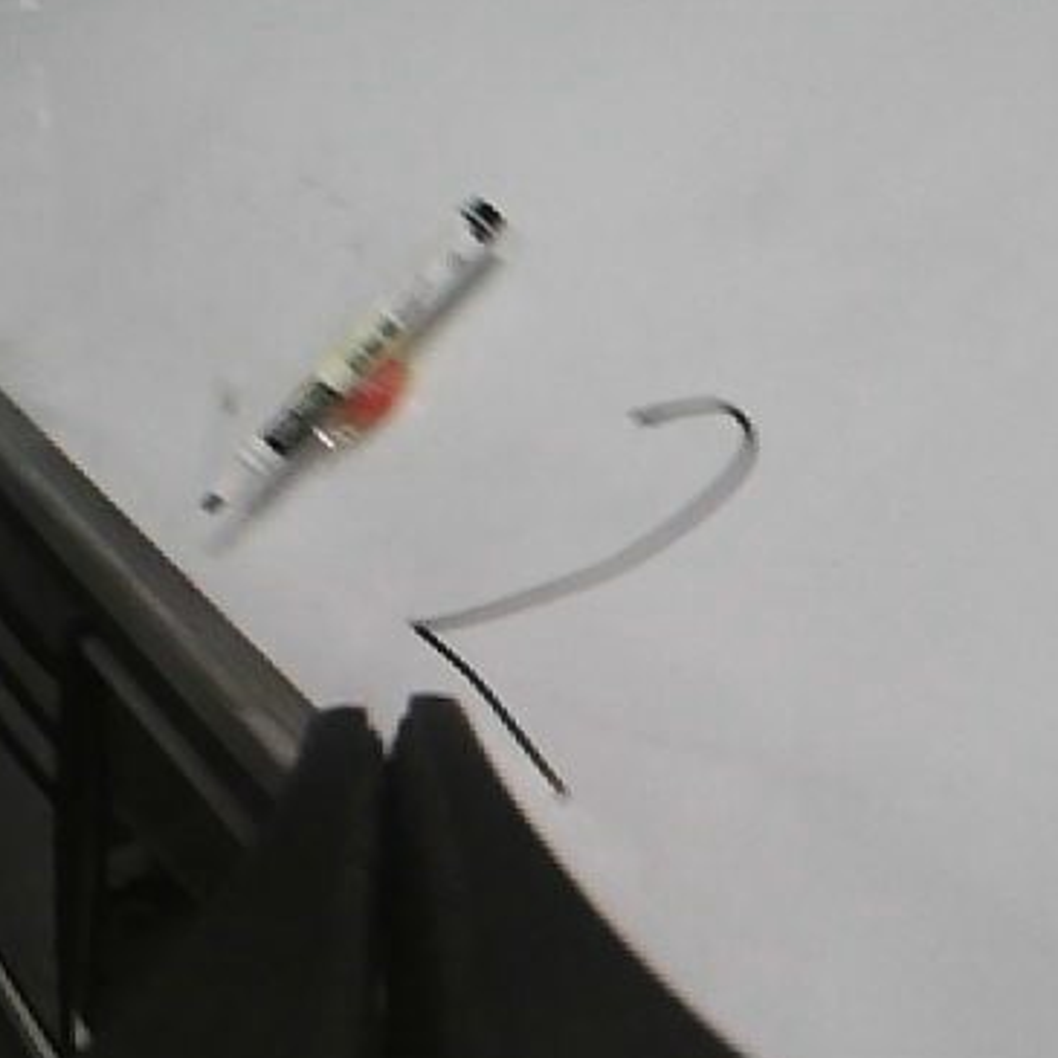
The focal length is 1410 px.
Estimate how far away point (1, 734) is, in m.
0.770
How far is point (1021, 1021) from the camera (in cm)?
29.2
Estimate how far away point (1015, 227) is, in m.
0.375
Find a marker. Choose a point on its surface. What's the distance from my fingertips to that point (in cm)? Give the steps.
Where the fingertips would meet: at (411, 807), depth ~ 11.7 cm
Marker: at (407, 314), depth ~ 47.9 cm
Ahead = object depth - fingertip depth = 47.9 - 11.7 = 36.2 cm
Right of the fingertips ~ 0.1 cm
Down from the fingertips ~ -6.8 cm
Distance = sqrt(ahead**2 + right**2 + down**2) = sqrt(36.2**2 + 0.1**2 + (-6.8)**2) = 36.8 cm
